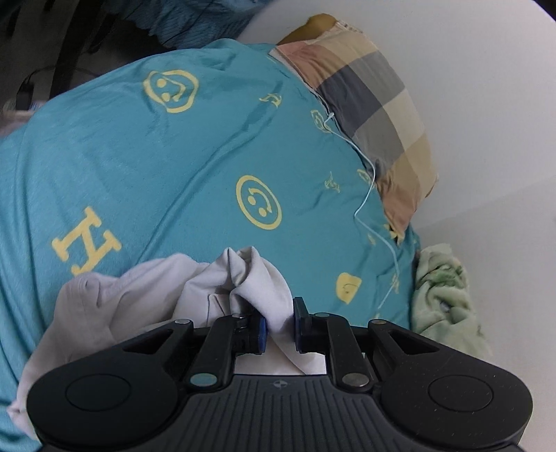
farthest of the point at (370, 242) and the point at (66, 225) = The point at (370, 242).
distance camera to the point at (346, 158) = 58.9 centimeters.
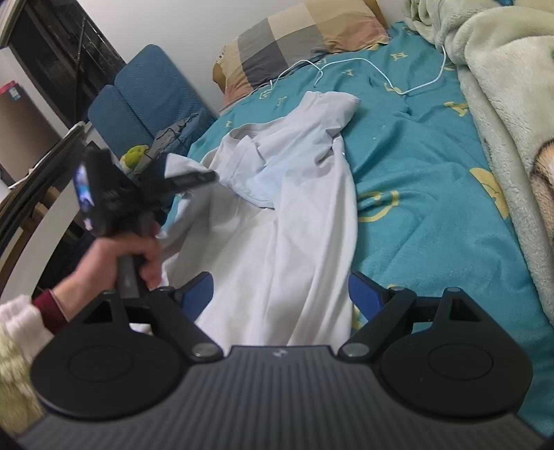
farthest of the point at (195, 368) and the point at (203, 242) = The point at (203, 242).
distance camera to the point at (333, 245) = 23.2 centimeters.
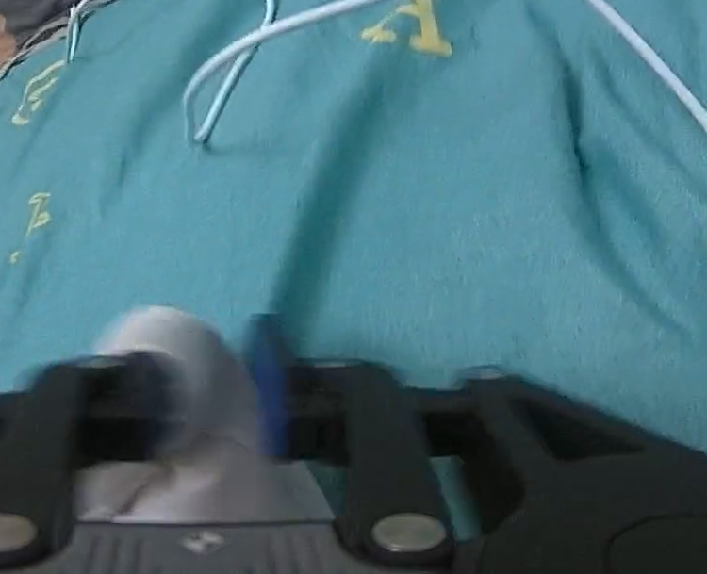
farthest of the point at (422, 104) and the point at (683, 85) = The point at (422, 104).
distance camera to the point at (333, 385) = 10.0 centimeters.
